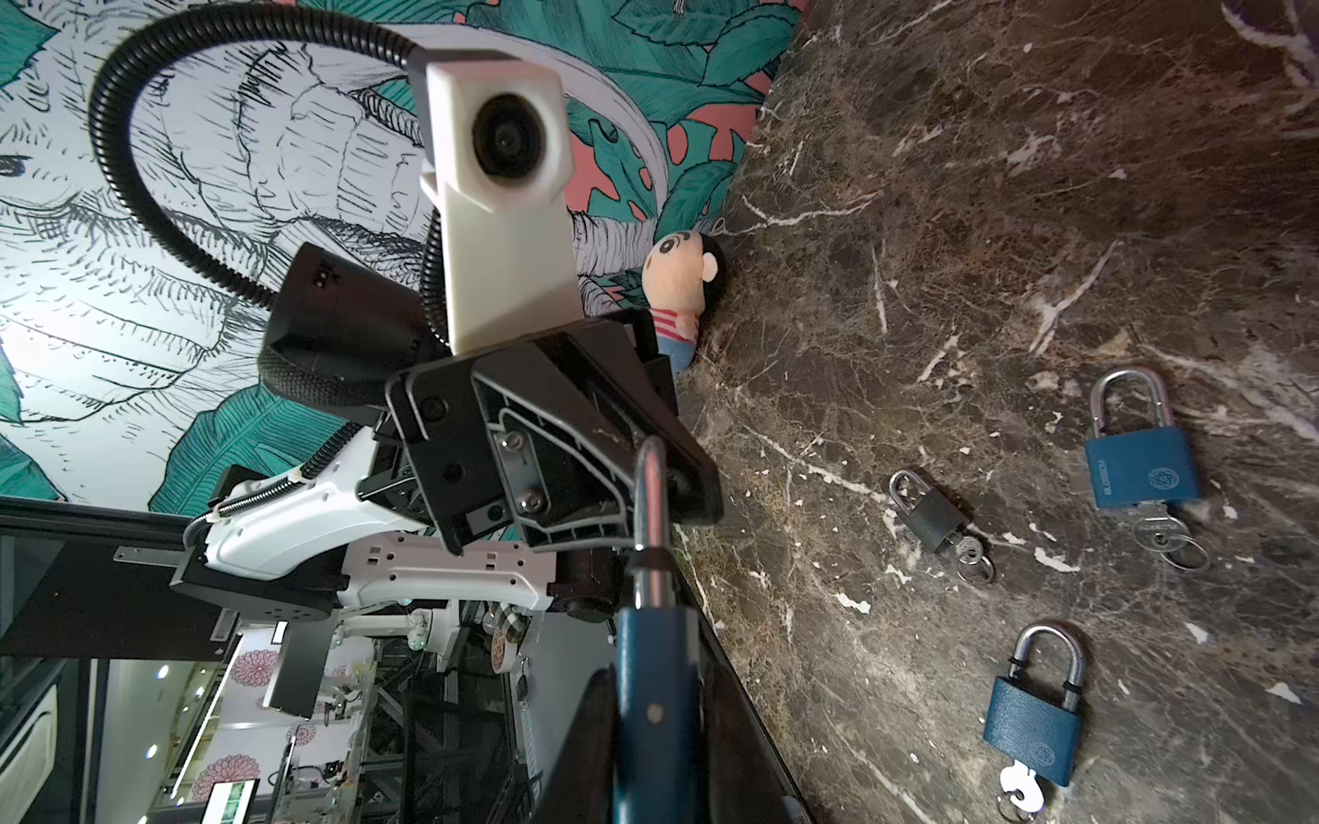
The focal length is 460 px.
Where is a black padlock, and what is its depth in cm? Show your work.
Pixel: (931, 519)
Edges: (890, 479), (952, 538)
Size in the image = sqrt((952 - 890)^2 + (538 - 479)^2) = 86 px
True size ≈ 5.9 cm
Depth = focal length * true size / size in the image = 460 * 5.9 / 86 = 31.6 cm
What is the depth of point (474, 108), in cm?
11.8
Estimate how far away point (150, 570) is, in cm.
64.3
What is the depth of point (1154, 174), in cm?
26.5
